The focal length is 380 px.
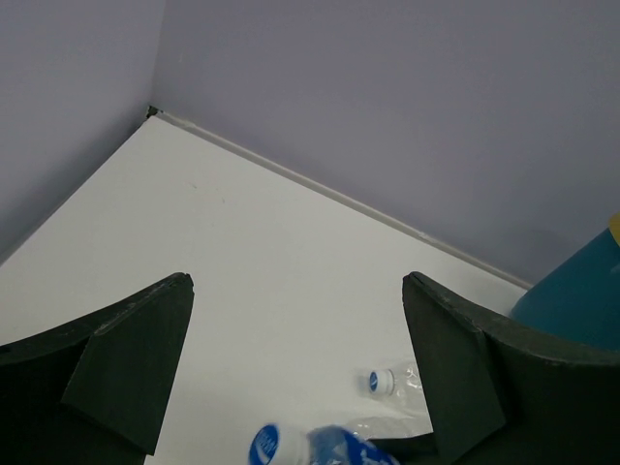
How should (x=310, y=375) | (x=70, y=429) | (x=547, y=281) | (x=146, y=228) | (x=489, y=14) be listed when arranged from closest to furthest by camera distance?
(x=70, y=429)
(x=310, y=375)
(x=146, y=228)
(x=489, y=14)
(x=547, y=281)

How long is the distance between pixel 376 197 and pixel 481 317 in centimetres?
72.8

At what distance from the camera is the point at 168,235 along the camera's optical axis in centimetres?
52.4

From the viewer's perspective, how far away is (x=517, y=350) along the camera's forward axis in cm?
7.1

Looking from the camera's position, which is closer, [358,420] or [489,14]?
[358,420]

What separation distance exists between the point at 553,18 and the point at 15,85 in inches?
27.66

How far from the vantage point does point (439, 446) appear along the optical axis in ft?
0.365

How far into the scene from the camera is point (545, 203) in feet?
2.537

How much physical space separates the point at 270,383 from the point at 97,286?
232mm

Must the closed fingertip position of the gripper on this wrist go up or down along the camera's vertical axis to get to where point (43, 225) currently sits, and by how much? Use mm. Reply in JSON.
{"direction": "up", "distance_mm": 32}

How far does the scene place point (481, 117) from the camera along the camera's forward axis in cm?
67.1

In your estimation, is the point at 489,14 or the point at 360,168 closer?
the point at 489,14

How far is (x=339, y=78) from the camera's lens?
656 millimetres

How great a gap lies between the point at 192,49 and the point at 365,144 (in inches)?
13.90

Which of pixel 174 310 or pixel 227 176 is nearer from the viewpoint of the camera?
pixel 174 310

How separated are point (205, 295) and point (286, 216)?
0.225m

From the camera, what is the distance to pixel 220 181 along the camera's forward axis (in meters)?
0.646

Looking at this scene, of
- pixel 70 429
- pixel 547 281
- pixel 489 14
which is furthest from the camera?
pixel 547 281

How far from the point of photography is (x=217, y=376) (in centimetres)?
42.9

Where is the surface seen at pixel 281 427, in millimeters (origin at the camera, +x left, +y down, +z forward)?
(35, 213, 424)

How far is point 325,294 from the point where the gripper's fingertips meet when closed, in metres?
0.440

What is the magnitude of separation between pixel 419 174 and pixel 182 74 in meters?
0.489

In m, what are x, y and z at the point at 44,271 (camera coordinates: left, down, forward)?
(0.301, 0.038, 0.419)

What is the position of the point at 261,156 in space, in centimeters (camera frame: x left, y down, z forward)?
(10.4, -16.5, 76.7)

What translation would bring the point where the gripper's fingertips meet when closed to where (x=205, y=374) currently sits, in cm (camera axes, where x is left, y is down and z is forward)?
(11.5, 13.7, 27.5)

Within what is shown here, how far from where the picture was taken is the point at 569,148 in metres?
0.689

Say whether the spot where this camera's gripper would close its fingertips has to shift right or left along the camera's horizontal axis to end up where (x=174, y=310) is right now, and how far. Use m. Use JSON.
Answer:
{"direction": "left", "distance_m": 0.042}
